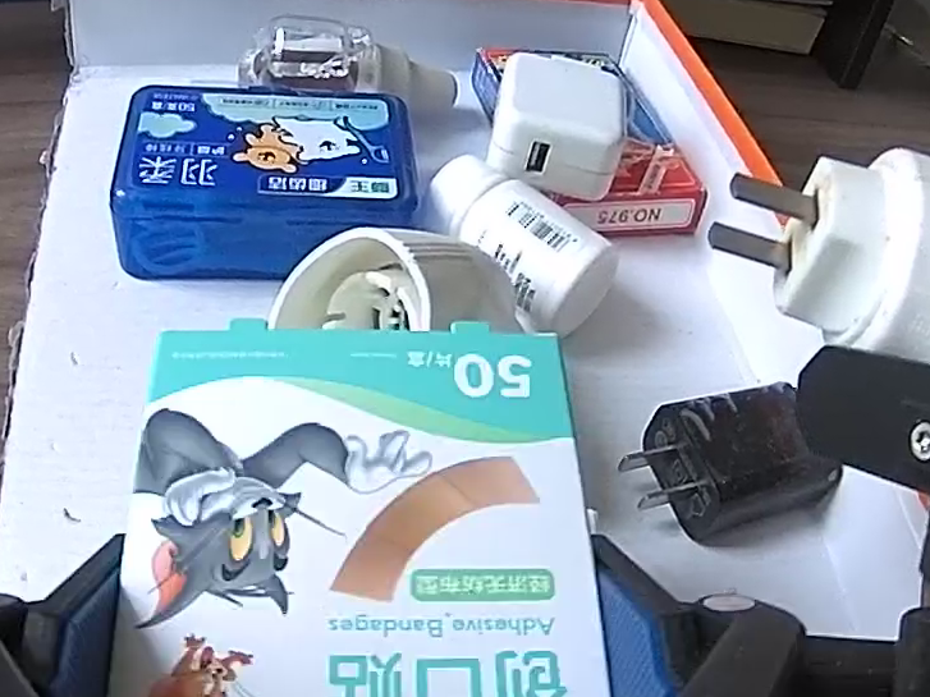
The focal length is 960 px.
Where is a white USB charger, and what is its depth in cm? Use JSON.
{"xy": [553, 124], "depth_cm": 28.3}
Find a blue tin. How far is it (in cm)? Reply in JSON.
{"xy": [259, 182], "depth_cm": 26.9}
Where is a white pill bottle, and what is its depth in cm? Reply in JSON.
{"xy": [527, 239], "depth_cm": 26.9}
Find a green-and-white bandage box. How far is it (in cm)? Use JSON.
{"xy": [367, 565], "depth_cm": 12.8}
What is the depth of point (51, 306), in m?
0.273
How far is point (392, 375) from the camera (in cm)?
14.9
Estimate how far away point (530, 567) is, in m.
0.128
